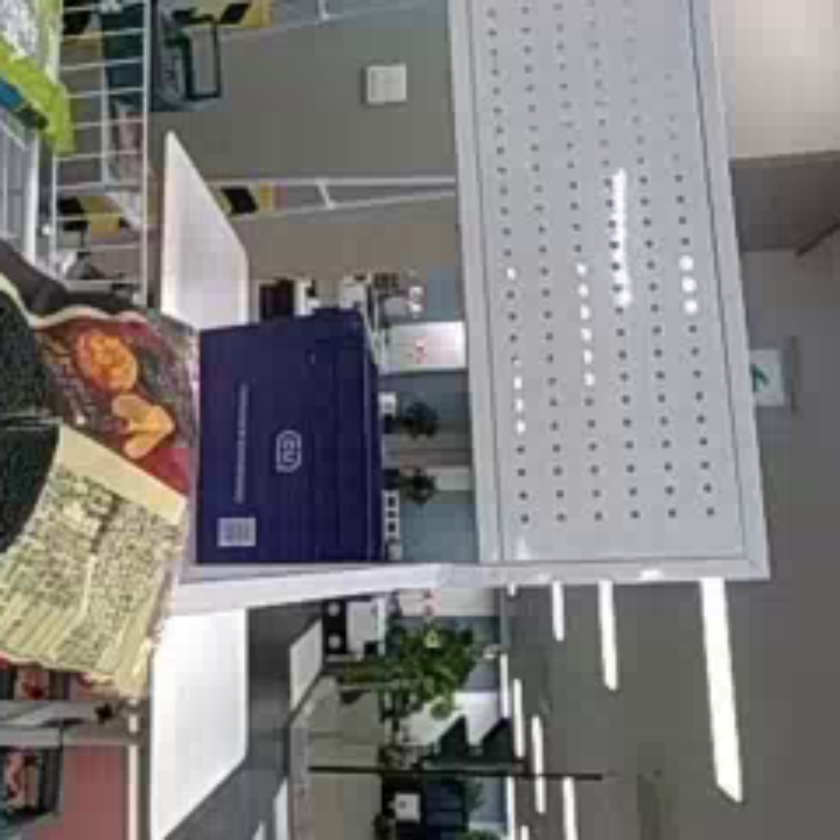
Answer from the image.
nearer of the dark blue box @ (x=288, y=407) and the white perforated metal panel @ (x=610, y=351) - the white perforated metal panel
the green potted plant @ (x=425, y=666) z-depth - 748 cm
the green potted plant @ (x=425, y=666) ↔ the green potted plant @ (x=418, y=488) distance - 603 cm
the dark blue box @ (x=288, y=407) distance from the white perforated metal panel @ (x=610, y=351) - 92 cm
